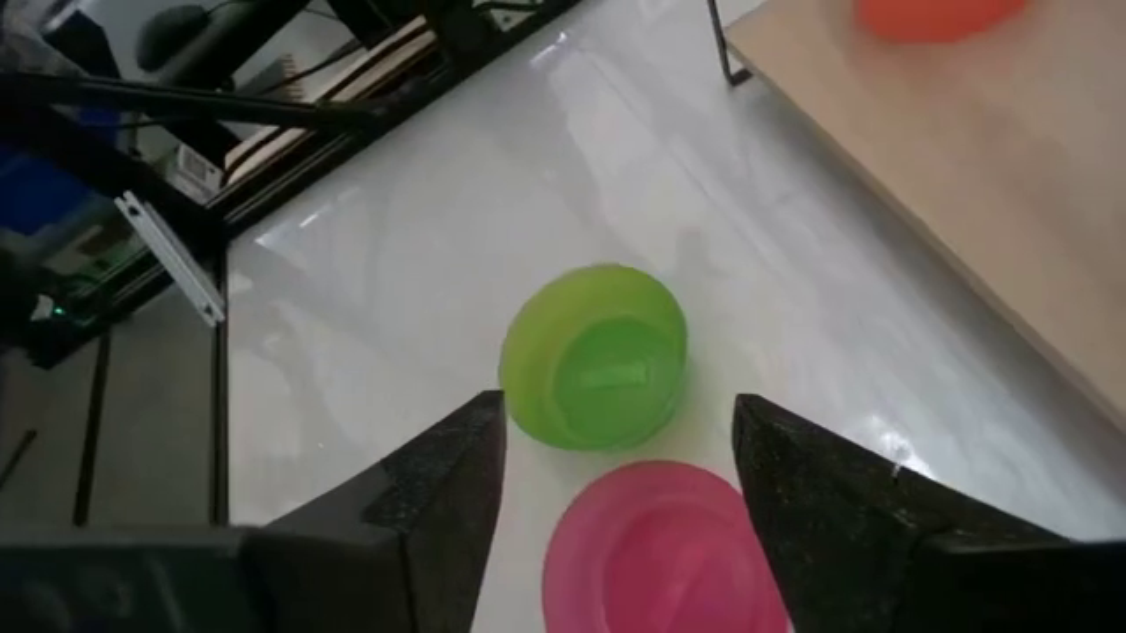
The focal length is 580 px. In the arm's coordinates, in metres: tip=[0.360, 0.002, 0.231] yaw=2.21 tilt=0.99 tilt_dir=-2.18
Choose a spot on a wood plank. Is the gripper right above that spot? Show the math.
Wood plank: pixel (975, 125)
Going straight down, the gripper lands at: (786, 580)
Error right in the image: about 0.145 m
Error up in the image: about 0.208 m
Image right, in the arm's axes = (cos(yaw), sin(yaw)) = (cos(2.21), sin(2.21)) = (-0.597, 0.803)
Image up, in the arm's axes = (-sin(yaw), cos(yaw)) = (-0.803, -0.597)
Move = error right * image right + error up * image up = 0.145 * (-0.597, 0.803) + 0.208 * (-0.803, -0.597) = (-0.254, -0.008) m
New position = tip + move = (0.360, 0.002) + (-0.254, -0.008) = (0.106, -0.006) m
Distance to move = sqrt((-0.254)^2 + (-0.008)^2) = 0.254 m
Lined up (within 0.02 m)? 0.254 >= 0.02, so no
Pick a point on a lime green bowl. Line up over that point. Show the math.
Lime green bowl: pixel (595, 341)
Going straight down, the gripper lands at: (786, 580)
Error right in the image: about -0.093 m
Error up in the image: about 0.151 m
Image right, in the arm's axes = (cos(yaw), sin(yaw)) = (cos(2.21), sin(2.21)) = (-0.597, 0.803)
Image up, in the arm's axes = (-sin(yaw), cos(yaw)) = (-0.803, -0.597)
Move = error right * image right + error up * image up = -0.093 * (-0.597, 0.803) + 0.151 * (-0.803, -0.597) = (-0.066, -0.165) m
New position = tip + move = (0.360, 0.002) + (-0.066, -0.165) = (0.294, -0.163) m
Distance to move = sqrt((-0.066)^2 + (-0.165)^2) = 0.178 m
Already lined up (within 0.02 m)? 0.178 >= 0.02, so no
